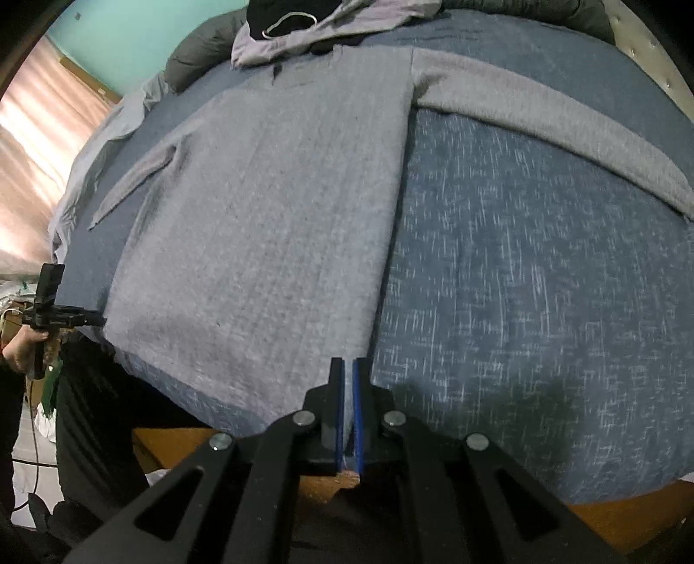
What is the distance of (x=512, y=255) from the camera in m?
0.176

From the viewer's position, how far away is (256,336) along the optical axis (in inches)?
8.56

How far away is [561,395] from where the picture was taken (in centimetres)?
13.6

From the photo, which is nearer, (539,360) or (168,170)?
(539,360)

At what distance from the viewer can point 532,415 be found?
13.8cm

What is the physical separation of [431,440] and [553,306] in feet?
0.525

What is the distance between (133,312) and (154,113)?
1105mm

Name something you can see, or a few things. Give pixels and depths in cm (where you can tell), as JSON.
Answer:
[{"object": "bed", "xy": [541, 269], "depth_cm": 16.4}, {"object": "curtain", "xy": [31, 173]}, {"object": "teal wall", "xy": [129, 39]}]

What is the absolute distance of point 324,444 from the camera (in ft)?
0.239

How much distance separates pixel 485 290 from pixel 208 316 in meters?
0.250

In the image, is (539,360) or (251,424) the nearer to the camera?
(539,360)

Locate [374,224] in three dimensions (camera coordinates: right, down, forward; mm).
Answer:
(25, -63, 221)

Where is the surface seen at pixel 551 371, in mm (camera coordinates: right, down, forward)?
(147, 52, 144)

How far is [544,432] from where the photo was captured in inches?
5.23

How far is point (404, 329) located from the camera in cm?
18.9

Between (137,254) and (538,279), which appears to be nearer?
(538,279)

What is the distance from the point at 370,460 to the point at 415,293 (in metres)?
0.146

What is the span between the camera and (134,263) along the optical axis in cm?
34.8
